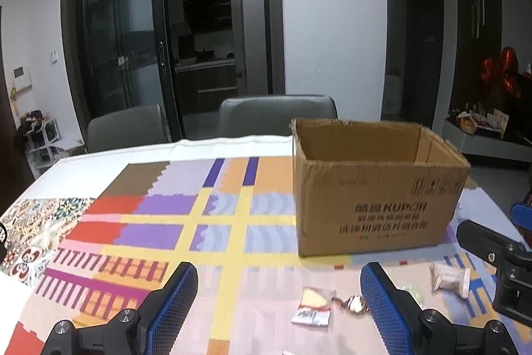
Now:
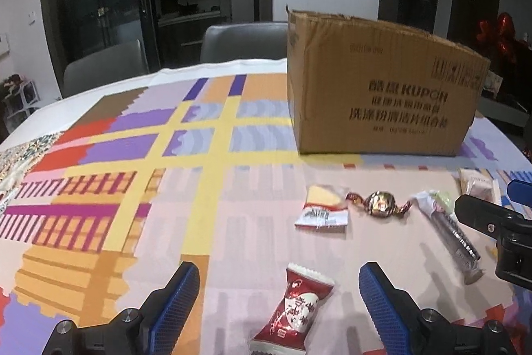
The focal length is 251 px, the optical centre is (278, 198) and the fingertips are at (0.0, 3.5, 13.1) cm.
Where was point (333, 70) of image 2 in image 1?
[324, 201]
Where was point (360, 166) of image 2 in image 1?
[348, 267]
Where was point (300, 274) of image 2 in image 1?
out of view
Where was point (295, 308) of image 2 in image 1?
out of view
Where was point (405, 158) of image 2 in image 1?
[388, 254]
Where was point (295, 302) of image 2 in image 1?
out of view
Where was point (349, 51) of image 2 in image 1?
[338, 186]
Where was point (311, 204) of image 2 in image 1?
[303, 306]
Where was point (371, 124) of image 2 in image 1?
[358, 234]
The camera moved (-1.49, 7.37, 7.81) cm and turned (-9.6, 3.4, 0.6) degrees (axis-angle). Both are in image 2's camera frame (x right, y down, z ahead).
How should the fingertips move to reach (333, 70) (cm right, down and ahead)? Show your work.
Match in image 1: (324, 201)
Lens distortion: too large to triangulate
Depth by eye ≈ 20.8 cm
Right of the camera ≈ 5.1 cm
Down from the camera ≈ -12.0 cm
Offset = (right, down, depth) − fingertips = (5.1, -12.0, 20.8) − (0.0, 3.5, 13.1) = (5.1, -15.5, 7.7) cm
Would the fingertips close on that exact spot? no
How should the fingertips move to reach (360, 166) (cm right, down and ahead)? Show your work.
Match in image 1: (348, 267)
Lens distortion: too large to triangulate
Depth by eye ≈ 27.0 cm
Right of the camera ≈ 9.2 cm
Down from the camera ≈ -3.6 cm
Offset = (right, down, depth) − fingertips = (9.2, -3.6, 27.0) − (0.0, 3.5, 13.1) = (9.2, -7.1, 13.9) cm
Would the fingertips close on that exact spot? no
